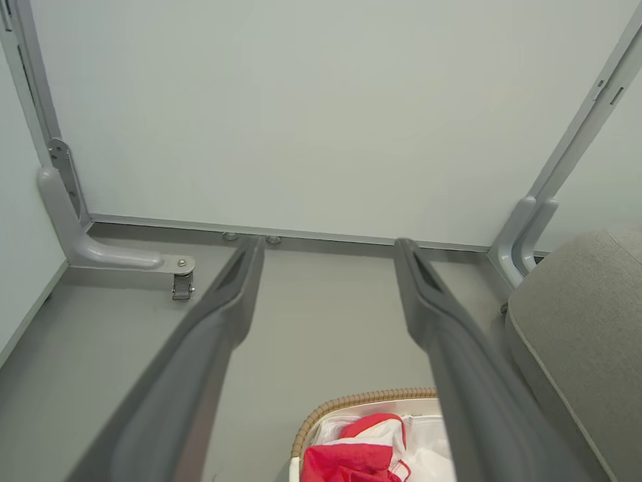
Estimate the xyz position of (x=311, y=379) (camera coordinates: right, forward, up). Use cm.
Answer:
(-1.6, 57.7, -24.2)

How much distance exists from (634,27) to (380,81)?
477mm

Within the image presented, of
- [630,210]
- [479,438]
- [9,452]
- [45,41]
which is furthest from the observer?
[630,210]

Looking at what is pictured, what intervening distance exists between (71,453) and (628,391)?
0.742 meters

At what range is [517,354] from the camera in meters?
0.607

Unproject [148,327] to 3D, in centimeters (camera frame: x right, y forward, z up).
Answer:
(-31.3, 59.3, -15.8)

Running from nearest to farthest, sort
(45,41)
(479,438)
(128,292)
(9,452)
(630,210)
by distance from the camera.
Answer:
(479,438) < (9,452) < (45,41) < (128,292) < (630,210)

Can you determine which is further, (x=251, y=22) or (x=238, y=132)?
(x=238, y=132)

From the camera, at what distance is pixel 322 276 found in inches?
30.37

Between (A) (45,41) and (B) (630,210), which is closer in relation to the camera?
(A) (45,41)

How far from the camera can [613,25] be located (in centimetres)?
53.9

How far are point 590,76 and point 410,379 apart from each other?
2.202ft

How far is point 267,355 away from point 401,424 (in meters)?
0.270

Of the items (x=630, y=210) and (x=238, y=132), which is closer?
(x=238, y=132)

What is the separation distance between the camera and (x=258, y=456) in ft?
1.557

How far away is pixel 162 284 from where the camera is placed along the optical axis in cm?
66.5

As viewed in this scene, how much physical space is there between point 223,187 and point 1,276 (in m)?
0.372

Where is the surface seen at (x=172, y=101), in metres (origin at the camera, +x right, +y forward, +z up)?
(-0.252, 0.545, 0.239)

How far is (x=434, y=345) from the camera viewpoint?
3.17 inches

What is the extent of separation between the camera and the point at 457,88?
0.585m

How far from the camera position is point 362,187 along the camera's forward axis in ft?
2.289

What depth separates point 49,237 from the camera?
0.507 meters

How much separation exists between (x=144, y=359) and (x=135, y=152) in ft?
1.216
